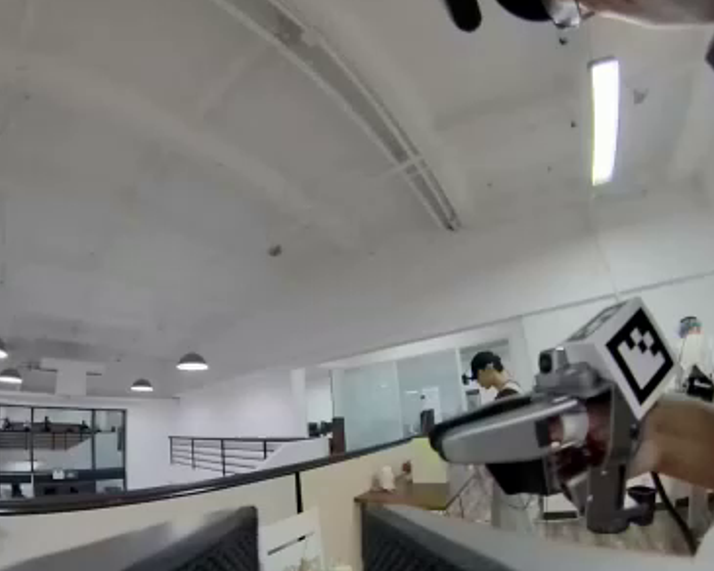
What's the camera depth reading for the surface at (137, 274) (centimetres)? Roughly is fine. Leave out the unit.

367

Could you work out the distance between the surface at (462, 251) and the surface at (137, 274) (centimetres)? Roughly is fine. Leave out the unit.

445

Camera-to-surface at (114, 372) range (centimetres)? Roughly is fine. Leave out the unit.

514

distance camera the surface at (470, 280)
Answer in centimetres. Roughly is fine. Leave out the unit.

345

From where this photo was taken, how far away is the surface at (396, 335) (centimetres)? Roughly is fine. Leave out the unit.

370

